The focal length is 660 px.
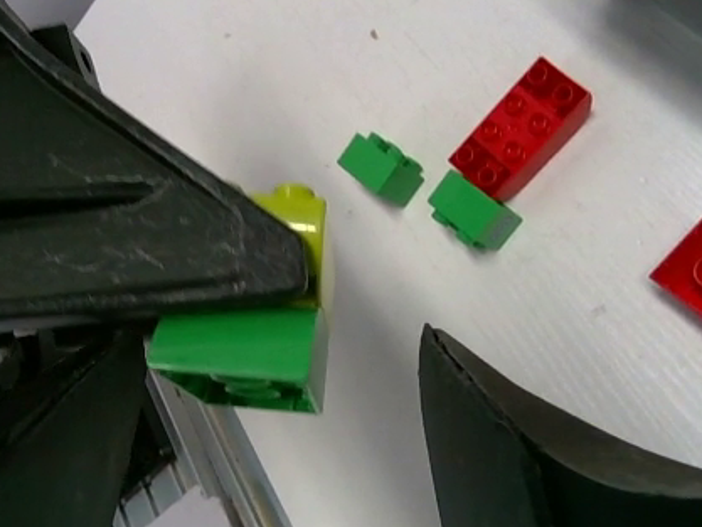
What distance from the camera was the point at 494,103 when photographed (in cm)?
33.9

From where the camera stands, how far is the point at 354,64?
1.279 ft

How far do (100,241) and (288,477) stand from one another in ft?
0.914

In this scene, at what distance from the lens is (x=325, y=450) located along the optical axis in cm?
36.3

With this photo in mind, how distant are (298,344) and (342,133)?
27.4 centimetres

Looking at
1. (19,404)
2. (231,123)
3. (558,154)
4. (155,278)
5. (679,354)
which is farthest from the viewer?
(231,123)

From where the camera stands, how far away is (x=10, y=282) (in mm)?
123

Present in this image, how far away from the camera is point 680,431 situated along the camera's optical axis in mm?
275

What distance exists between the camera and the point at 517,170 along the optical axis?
307mm

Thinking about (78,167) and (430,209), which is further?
(430,209)

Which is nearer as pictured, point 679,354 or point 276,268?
point 276,268

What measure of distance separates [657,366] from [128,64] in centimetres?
42.7

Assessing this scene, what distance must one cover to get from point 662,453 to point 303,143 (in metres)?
0.251

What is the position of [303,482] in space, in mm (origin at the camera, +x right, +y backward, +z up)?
(-27, -367, -123)

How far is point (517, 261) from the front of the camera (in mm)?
321

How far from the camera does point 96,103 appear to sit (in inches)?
4.96

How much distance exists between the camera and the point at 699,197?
0.931 feet

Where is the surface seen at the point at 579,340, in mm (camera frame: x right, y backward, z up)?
(102, -301, -35)

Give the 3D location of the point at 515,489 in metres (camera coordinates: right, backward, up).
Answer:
(0.021, -0.085, -0.029)

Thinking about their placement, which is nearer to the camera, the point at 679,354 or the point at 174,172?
the point at 174,172

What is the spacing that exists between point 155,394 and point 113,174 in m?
0.341

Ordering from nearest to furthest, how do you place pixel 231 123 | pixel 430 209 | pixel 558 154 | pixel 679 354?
pixel 679 354, pixel 558 154, pixel 430 209, pixel 231 123

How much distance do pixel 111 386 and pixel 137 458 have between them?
1.106ft
